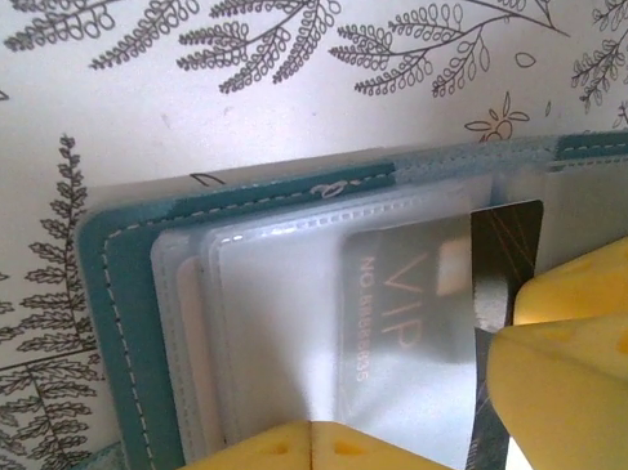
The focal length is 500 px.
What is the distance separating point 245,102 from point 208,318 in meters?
0.036

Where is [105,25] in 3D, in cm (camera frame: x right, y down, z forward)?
(-2.9, -2.9, 7.0)

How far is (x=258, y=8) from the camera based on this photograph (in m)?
0.080

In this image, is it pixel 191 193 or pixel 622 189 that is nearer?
pixel 191 193

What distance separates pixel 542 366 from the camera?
0.078 meters

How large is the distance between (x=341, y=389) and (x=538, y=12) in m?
0.090

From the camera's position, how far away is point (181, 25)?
7.5cm

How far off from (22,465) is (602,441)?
8.7cm

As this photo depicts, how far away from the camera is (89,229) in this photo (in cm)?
7.2

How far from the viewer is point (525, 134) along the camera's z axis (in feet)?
0.388

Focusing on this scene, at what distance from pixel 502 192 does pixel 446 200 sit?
16 mm

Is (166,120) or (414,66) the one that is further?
(414,66)

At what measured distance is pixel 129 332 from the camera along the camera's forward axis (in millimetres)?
76

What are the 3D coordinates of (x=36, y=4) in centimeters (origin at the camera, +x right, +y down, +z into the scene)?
(-3.6, -3.0, 6.5)

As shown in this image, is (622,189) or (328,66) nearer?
(328,66)

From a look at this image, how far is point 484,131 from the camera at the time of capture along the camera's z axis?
0.365 feet

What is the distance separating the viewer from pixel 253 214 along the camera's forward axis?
0.272 feet

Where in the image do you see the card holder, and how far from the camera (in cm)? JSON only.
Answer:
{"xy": [129, 323], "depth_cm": 7.6}
